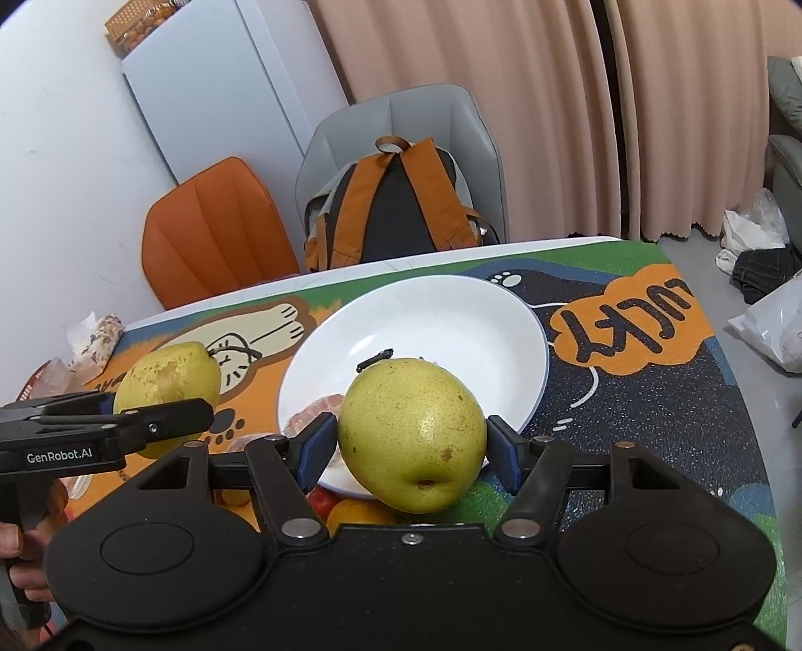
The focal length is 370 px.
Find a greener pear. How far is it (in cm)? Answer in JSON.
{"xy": [414, 433], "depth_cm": 11.6}
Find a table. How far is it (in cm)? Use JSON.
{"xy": [652, 411], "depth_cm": 21.9}
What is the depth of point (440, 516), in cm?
21.7
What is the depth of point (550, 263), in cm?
36.8
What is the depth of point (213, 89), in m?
0.81
